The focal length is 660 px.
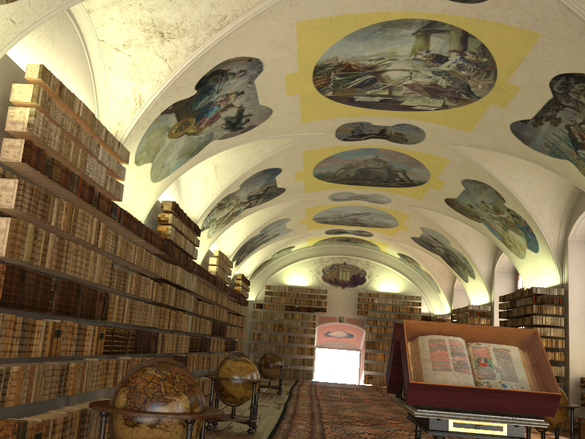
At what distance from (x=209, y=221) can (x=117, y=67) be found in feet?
32.1

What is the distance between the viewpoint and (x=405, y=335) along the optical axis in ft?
20.0

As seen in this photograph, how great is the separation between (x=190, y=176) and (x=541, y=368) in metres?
14.5

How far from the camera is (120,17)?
35.1 ft

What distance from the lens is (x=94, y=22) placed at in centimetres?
1072

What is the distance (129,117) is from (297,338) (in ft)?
82.8

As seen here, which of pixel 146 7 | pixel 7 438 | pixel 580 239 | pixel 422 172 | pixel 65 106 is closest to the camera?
pixel 7 438

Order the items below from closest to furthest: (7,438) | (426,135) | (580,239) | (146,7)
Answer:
(7,438) < (146,7) < (426,135) < (580,239)

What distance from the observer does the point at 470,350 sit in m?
5.97

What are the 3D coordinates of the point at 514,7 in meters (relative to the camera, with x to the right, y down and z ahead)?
(3.63, -3.48, 10.88)

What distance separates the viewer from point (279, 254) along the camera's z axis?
36413mm

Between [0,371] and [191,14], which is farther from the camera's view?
[191,14]

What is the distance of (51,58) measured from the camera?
9.79 m

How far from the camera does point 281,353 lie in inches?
1428

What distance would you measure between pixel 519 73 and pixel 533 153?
3555 mm

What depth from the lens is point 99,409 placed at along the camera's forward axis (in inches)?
233

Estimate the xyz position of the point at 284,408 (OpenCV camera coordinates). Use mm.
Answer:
(-221, 5022, 17739)

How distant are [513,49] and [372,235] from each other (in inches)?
851

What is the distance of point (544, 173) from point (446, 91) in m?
5.03

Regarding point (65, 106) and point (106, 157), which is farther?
point (106, 157)

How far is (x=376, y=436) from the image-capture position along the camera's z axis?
43.8ft

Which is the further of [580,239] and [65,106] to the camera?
[580,239]

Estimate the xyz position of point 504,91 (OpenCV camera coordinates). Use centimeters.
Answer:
(442, -266, 1388)
